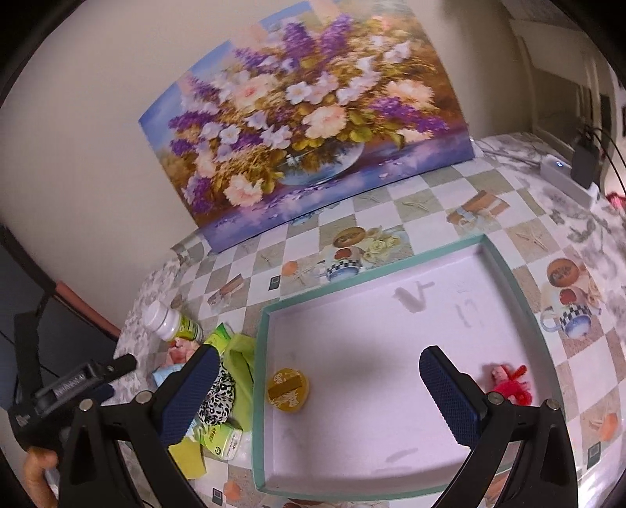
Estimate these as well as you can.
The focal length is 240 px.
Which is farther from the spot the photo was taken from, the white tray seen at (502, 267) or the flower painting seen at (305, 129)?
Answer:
the flower painting
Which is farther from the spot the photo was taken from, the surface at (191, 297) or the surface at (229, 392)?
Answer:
the surface at (191, 297)
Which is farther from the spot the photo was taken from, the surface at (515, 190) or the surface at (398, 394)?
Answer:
the surface at (515, 190)
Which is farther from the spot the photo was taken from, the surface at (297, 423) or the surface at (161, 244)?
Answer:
the surface at (161, 244)
